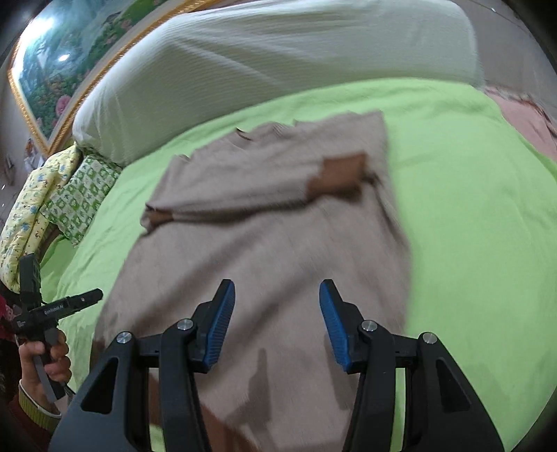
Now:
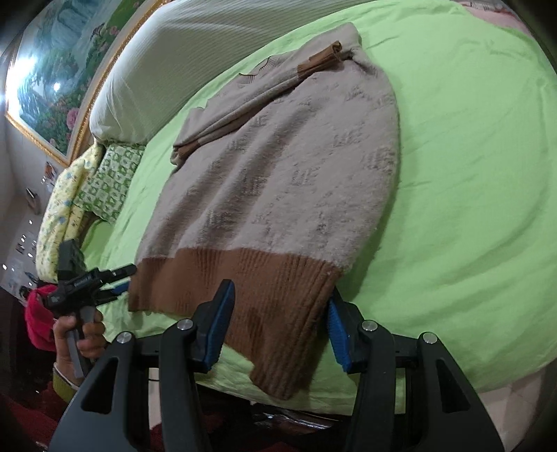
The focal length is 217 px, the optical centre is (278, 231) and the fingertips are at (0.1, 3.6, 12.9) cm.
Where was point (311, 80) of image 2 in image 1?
[320, 212]
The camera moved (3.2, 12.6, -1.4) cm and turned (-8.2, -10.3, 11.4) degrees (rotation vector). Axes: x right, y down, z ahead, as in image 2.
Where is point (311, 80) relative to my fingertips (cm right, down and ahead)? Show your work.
In image 1: (320, 212)
Lens distortion: too large to triangulate
Depth: about 21.9 cm
Right of the camera: about 4.1 cm
Down from the camera: about -18.9 cm
Offset = (right, down, depth) - fingertips = (4.1, -18.9, 21.9) - (0.1, 3.6, 12.9) = (4.0, -22.5, 9.0) cm
Between the fingers? no
